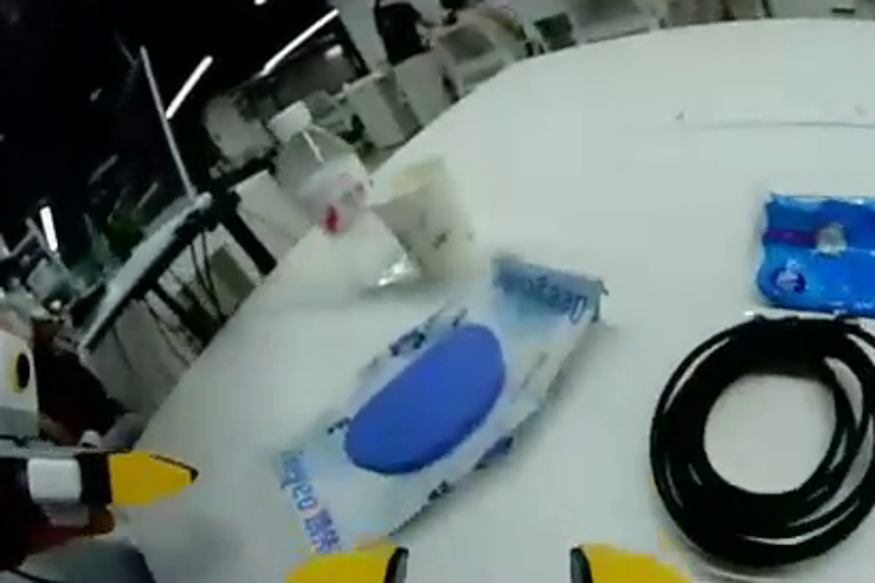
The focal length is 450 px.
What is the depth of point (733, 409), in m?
0.176
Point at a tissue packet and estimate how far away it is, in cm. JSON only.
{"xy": [537, 309], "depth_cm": 25.7}
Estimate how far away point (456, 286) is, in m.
0.345
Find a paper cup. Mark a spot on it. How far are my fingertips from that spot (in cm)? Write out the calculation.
Where the fingertips would meet: pixel (514, 518), depth ≈ 12.8 cm
Paper cup: pixel (420, 207), depth ≈ 31.2 cm
Forward = object depth - fingertip depth = 31.2 - 12.8 = 18.4 cm
Right of the fingertips ≈ -5.2 cm
Down from the fingertips ≈ -14.7 cm
Straight-line distance = √(forward² + right² + down²) = √(18.4² + (-5.2)² + (-14.7)²) = 24.1 cm
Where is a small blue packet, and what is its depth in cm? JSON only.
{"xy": [846, 256], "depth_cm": 18.6}
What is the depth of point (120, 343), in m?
1.346
